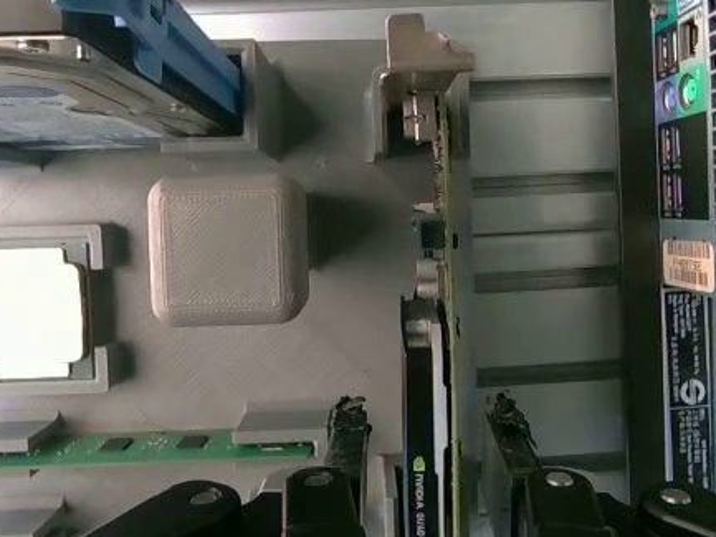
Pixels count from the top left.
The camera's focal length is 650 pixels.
> Give me the range from the camera to point column 124, row 167. Give it in metres.
0.263 metres
> Give me the range from the camera to point column 161, row 70. Give it in metres.
0.147 metres
> Give me the range from the camera to point column 369, row 30. Give it in metres.
0.262 metres
> Give me the range from the camera to point column 685, row 9. Give it in metres.
0.214 metres
> Give me the range from the camera to point column 534, row 90. Give it in metres.
0.261 metres
> Give me the range from the camera to point column 510, row 256. Give it in metres.
0.268 metres
